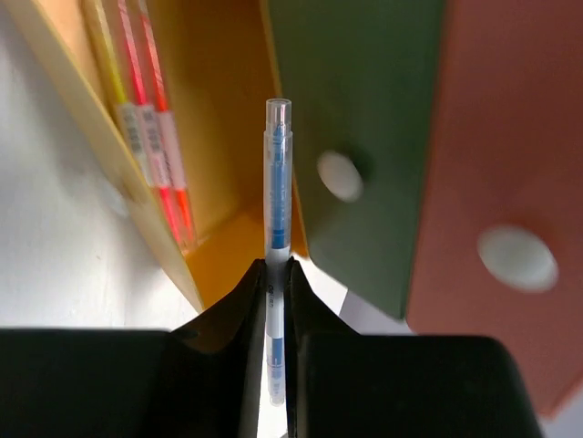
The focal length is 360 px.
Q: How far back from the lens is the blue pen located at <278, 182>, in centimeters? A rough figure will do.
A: 12 cm
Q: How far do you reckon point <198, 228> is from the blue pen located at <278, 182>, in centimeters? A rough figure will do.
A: 15 cm
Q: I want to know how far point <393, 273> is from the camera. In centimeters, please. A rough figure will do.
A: 17 cm
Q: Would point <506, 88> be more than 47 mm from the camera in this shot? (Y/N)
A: Y
